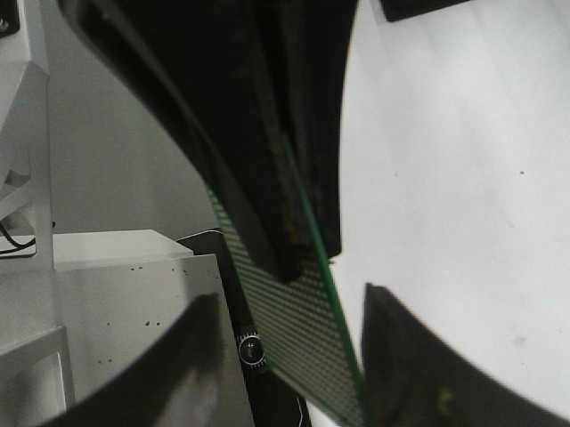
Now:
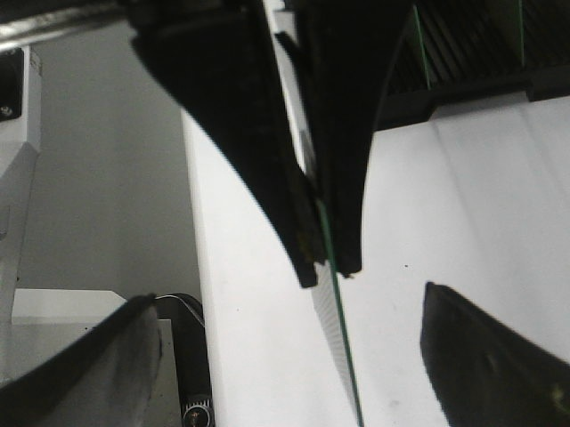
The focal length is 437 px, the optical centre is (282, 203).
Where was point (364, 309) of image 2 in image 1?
[473, 227]
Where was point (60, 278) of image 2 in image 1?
[98, 221]
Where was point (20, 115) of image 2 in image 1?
[18, 28]
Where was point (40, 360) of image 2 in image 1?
[90, 305]
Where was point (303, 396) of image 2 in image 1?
hidden
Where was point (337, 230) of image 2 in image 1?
moved
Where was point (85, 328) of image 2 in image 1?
[132, 269]
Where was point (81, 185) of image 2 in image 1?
[104, 124]
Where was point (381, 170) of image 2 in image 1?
[480, 48]
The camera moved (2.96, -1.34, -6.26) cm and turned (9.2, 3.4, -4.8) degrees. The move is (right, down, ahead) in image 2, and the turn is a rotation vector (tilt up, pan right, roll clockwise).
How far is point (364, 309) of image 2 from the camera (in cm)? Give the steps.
Match in image 1: (473, 227)
Lens distortion: small
Corrected for the turn = (473, 227) rotated by (-9.2, -3.4, 4.8) degrees = (442, 312)
Disparity in x = 442 − 364 = 78 px
Pixels from centre = 442 − 282 = 160 px
Depth = (focal length × move right − pixels from centre × move ahead) ÷ disparity = (437 × 2.96 − 160 × (-6.26)) ÷ 78 = (1293.52 − (-1001.6)) ÷ 78 = 2295.12 ÷ 78 = 29.4 cm
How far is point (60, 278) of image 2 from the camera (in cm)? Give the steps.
Match in image 1: (98, 221)
Lens distortion: small
Corrected for the turn = (98, 221) rotated by (-9.2, -3.4, 4.8) degrees = (59, 276)
Disparity in y = 276 − 278 = -2 px, too small to triangulate
Depth by eye ≈ 113.4 cm
